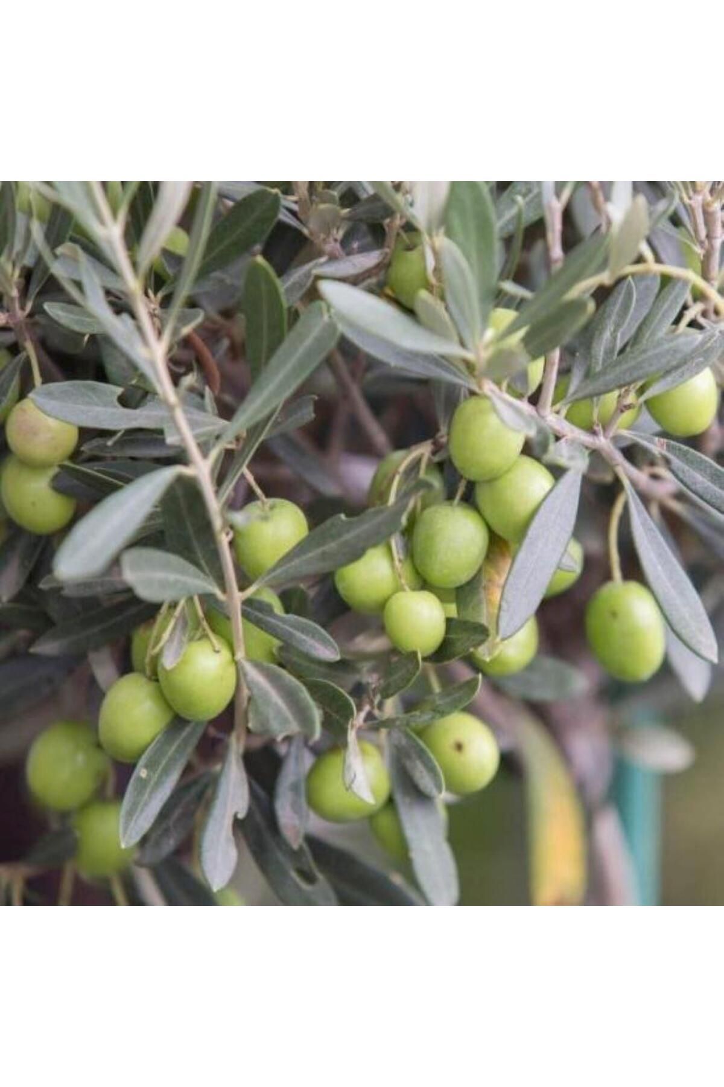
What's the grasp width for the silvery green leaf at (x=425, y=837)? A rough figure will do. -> 1 cm
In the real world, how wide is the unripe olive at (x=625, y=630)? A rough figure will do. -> 2 cm
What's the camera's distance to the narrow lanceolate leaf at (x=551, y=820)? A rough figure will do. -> 53 cm
